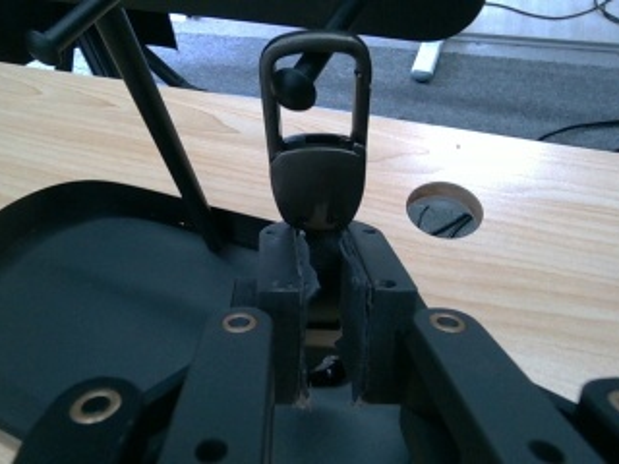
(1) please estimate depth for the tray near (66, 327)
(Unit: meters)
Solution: Roughly 0.250 meters.
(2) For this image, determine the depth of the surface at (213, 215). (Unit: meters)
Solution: Roughly 0.256 meters.
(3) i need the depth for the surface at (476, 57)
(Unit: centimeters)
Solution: Roughly 160.1 centimeters.
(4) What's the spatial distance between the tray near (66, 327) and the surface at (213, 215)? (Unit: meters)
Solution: Roughly 0.115 meters.
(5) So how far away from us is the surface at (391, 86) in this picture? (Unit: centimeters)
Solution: Roughly 153.6 centimeters.
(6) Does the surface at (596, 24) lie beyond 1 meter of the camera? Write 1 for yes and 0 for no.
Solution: 1
